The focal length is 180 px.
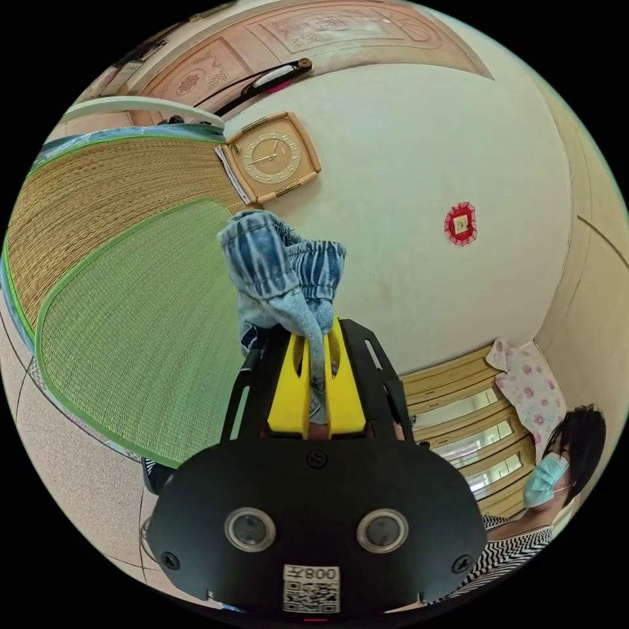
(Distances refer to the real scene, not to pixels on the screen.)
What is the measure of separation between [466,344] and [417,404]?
719mm

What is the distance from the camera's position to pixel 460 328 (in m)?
1.238

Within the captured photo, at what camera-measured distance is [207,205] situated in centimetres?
43.5

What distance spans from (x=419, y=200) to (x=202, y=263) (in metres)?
0.966

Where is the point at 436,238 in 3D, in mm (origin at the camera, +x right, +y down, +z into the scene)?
(651, -452, 833)

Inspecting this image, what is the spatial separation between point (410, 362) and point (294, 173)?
1.631m

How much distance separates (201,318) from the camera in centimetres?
33.2

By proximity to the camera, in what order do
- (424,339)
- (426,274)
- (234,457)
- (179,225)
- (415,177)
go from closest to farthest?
(234,457) < (179,225) < (415,177) < (426,274) < (424,339)

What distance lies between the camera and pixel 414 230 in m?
0.821

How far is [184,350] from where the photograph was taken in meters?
0.277

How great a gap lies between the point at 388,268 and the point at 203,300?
92.7 centimetres

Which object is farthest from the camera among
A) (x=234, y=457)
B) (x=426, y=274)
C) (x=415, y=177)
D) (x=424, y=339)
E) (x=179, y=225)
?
(x=424, y=339)

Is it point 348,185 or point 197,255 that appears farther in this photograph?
point 348,185

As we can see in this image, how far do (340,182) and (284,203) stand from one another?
28.3cm

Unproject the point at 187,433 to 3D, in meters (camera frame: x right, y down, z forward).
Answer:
(-0.219, 0.188, 0.229)

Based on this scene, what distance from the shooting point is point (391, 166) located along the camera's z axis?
0.630m

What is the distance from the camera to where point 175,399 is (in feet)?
0.766

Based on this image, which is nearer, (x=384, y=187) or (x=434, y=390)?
(x=384, y=187)

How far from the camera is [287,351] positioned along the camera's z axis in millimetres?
92

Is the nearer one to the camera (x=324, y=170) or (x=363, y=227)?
(x=324, y=170)

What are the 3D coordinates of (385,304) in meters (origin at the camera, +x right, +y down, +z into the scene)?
(0.434, -0.106, 1.140)

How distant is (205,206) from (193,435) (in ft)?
1.909

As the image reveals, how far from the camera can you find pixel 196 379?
11.25 inches
